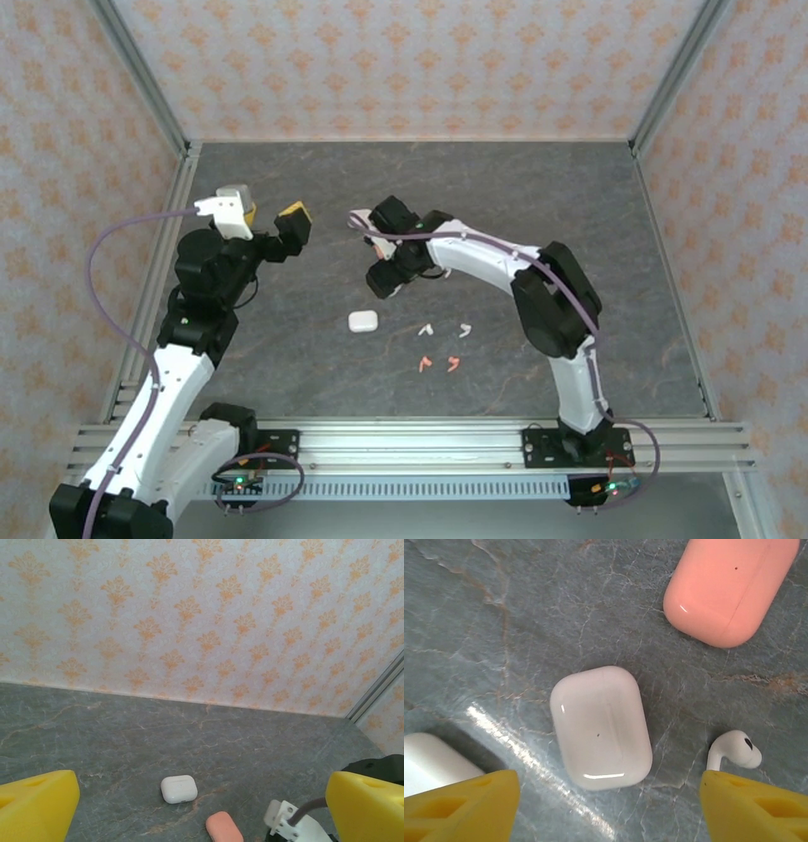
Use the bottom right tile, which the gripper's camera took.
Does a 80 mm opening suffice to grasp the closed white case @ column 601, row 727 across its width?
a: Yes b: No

a

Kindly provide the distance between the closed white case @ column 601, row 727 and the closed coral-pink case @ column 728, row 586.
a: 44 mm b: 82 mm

b

